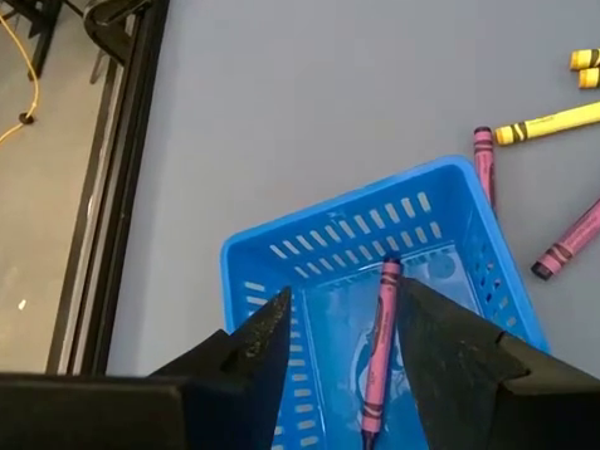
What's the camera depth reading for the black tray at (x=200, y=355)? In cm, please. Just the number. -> black tray not found
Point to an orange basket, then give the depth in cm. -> orange basket not visible
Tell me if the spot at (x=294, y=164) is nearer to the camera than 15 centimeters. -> no
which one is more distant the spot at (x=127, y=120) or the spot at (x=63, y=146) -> spot at (x=63, y=146)
